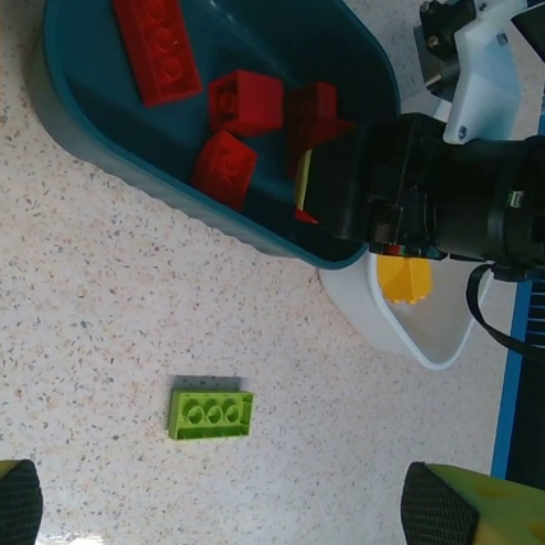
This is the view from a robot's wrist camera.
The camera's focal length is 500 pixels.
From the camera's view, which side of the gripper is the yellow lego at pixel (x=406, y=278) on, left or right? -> right
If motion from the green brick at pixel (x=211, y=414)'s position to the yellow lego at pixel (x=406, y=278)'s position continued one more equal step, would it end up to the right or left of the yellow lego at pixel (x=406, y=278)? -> right
